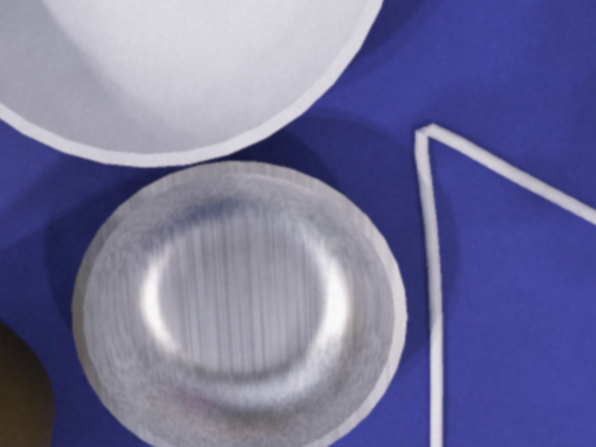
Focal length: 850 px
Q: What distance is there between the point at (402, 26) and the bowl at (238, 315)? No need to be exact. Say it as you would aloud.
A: four inches
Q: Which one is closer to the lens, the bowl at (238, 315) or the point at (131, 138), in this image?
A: the point at (131, 138)
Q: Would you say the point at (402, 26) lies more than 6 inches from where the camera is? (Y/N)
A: Y
